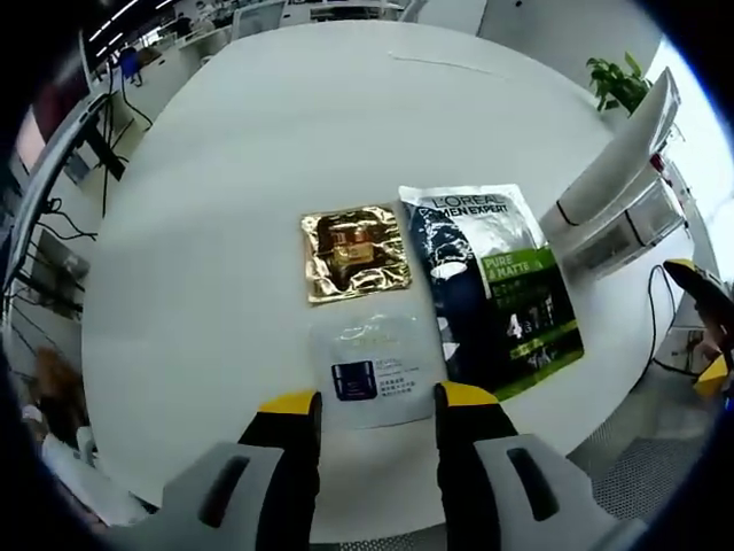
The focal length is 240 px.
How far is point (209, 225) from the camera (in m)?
0.16
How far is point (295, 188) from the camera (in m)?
0.17
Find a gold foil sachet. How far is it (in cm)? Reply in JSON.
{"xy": [356, 249], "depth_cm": 15.4}
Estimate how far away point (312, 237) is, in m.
0.16
